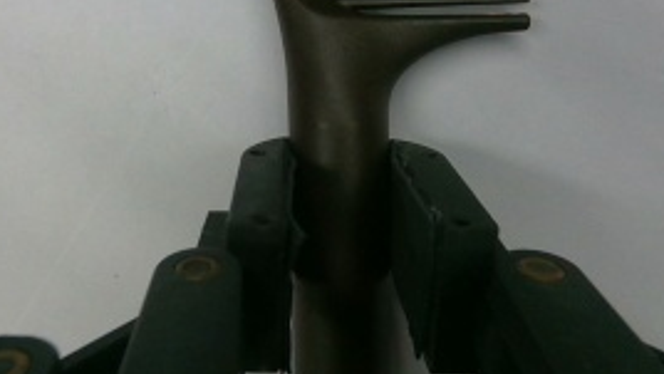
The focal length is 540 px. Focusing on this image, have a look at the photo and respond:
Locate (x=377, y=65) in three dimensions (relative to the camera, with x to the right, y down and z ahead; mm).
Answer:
(7, -19, 84)

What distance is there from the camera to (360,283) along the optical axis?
3.54 inches

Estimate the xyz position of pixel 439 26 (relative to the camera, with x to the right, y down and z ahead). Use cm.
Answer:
(1.7, -2.5, 8.4)

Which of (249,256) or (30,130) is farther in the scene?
(30,130)

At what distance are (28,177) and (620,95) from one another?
0.413ft

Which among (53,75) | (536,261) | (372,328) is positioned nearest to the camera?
(536,261)

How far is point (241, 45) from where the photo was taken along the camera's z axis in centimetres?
10.9

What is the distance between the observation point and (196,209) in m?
0.12

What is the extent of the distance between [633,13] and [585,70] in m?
0.01

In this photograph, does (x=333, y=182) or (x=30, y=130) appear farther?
(x=30, y=130)

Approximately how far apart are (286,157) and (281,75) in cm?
2.9

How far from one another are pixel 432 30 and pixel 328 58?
0.02 meters

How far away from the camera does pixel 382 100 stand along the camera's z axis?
0.284ft

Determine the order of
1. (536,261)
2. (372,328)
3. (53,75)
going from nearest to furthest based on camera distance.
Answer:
(536,261) < (372,328) < (53,75)

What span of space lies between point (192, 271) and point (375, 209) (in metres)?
0.03

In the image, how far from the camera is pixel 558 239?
0.11 m

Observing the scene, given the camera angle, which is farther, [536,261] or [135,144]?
[135,144]

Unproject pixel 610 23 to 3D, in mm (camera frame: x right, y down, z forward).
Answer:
(53, -31, 103)

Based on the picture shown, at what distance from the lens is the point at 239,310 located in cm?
6.2

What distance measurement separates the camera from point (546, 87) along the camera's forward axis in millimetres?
106

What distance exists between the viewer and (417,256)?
78 millimetres

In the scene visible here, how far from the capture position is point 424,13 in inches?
3.34
